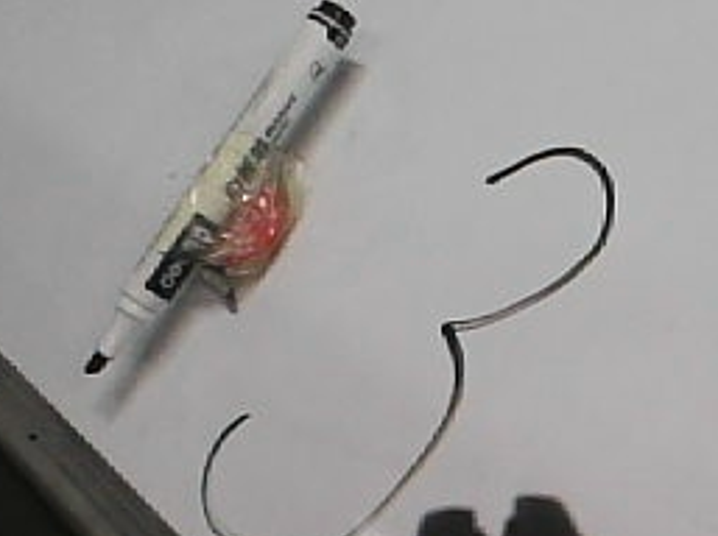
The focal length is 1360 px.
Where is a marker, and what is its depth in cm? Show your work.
Pixel: (311, 68)
Endpoints: (93, 373), (346, 11)
Apparent span = √((346 − 93)² + (373 − 11)²) = 442 px
Physical span ≈ 13.7 cm
Distance = focal length × physical span ÷ apparent span = 1360 × 13.7 ÷ 442 = 42.2 cm
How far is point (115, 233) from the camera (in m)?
0.47
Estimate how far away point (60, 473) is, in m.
0.42
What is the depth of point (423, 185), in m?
0.41
